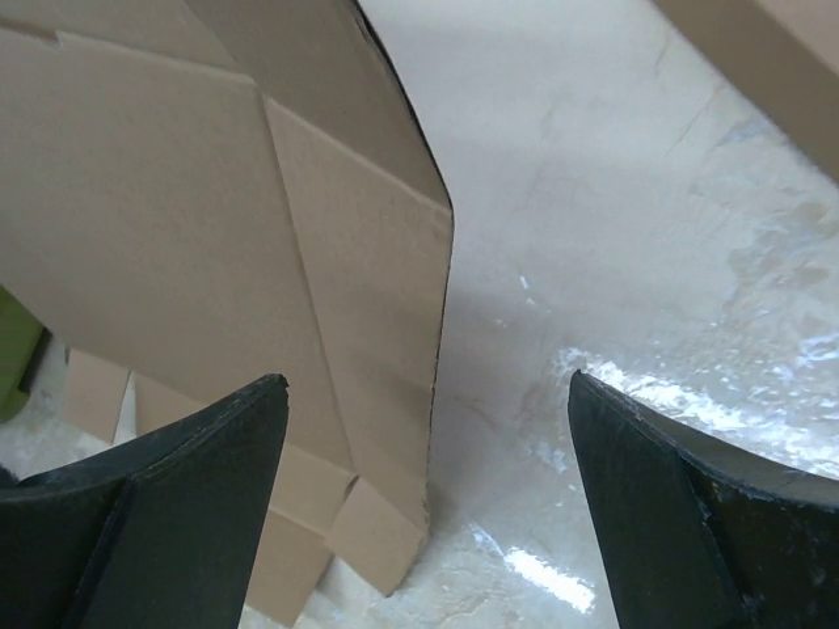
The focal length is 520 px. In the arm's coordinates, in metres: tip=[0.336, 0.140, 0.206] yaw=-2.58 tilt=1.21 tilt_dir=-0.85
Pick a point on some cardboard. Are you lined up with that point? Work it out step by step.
Cardboard: pixel (774, 46)
Spot straight below the gripper: (544, 435)
Offset right in the image: about 0.145 m
Offset up in the image: about 0.192 m
Image right, in the arm's axes = (cos(yaw), sin(yaw)) = (cos(-2.58), sin(-2.58)) = (-0.846, -0.533)
Image up, in the arm's axes = (-sin(yaw), cos(yaw)) = (0.533, -0.846)
Move = offset right * image right + offset up * image up = 0.145 * (-0.846, -0.533) + 0.192 * (0.533, -0.846) = (-0.020, -0.240) m
Goal = tip + move = (0.336, 0.140) + (-0.020, -0.240) = (0.316, -0.100) m
Distance to move = sqrt((-0.020)^2 + (-0.240)^2) = 0.241 m
Lined up (within 0.02 m)? 0.241 >= 0.02, so no
